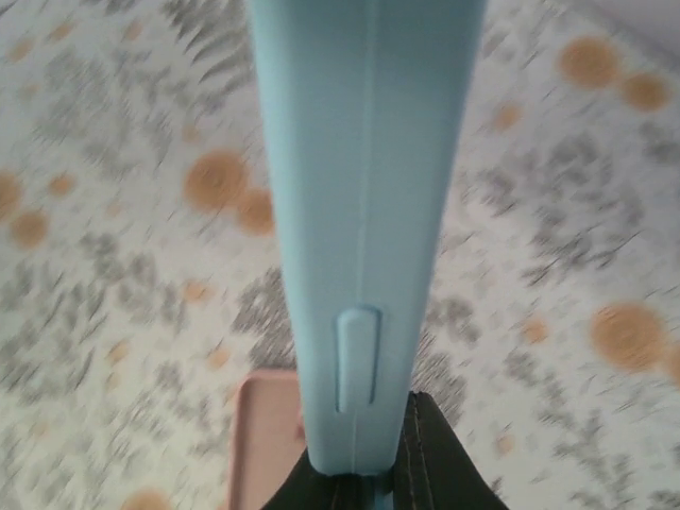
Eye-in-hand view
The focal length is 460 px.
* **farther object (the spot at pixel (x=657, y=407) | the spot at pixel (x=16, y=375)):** spot at pixel (x=16, y=375)
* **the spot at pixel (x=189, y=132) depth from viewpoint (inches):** 13.3
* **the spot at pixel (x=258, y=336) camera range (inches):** 11.5
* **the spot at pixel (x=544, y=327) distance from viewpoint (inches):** 10.2
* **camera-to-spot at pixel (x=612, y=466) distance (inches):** 9.3
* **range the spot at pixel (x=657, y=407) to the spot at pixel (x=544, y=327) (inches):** 2.9
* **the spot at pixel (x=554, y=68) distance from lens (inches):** 11.7
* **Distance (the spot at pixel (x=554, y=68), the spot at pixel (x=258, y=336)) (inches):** 10.4
